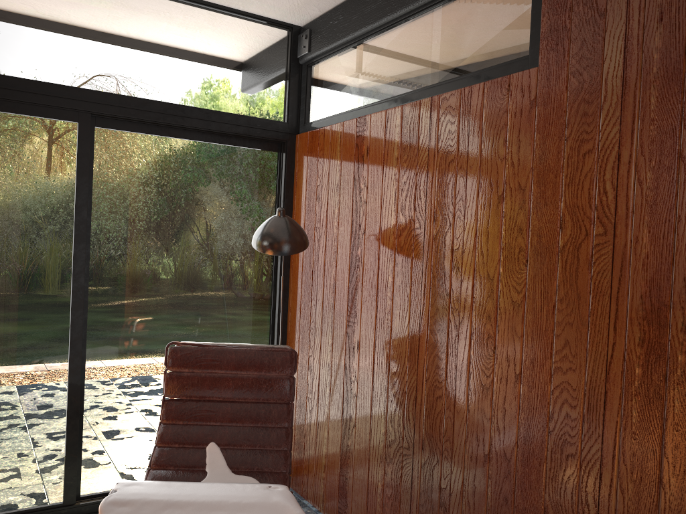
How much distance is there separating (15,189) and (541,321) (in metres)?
2.28

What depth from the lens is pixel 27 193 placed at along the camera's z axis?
8.78ft

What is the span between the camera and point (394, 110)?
2.58 m

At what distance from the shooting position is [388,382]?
2.56 meters

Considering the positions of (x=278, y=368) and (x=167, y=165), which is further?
(x=167, y=165)

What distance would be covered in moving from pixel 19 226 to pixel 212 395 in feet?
3.79

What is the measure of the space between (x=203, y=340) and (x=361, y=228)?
1101 mm

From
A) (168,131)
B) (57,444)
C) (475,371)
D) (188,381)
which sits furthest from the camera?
(168,131)

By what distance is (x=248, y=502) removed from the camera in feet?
6.07

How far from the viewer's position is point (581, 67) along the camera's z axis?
1791 mm

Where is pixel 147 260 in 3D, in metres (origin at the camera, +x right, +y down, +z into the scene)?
(-0.99, 0.02, 3.02)

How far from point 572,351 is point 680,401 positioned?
0.33 m

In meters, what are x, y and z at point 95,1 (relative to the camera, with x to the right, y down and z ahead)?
(-1.16, -1.20, 2.79)

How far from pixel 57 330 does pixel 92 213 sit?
573 mm

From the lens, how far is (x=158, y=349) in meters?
3.06

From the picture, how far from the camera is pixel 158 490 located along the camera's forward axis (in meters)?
1.89

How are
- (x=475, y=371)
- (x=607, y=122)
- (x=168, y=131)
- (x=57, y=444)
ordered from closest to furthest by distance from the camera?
1. (x=607, y=122)
2. (x=475, y=371)
3. (x=57, y=444)
4. (x=168, y=131)

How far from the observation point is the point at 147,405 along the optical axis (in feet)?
10.00

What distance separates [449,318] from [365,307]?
0.56 meters

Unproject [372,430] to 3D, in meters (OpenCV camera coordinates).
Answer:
(0.13, 0.78, 2.65)

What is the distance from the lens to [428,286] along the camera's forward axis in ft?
7.73

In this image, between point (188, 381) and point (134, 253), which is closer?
point (188, 381)
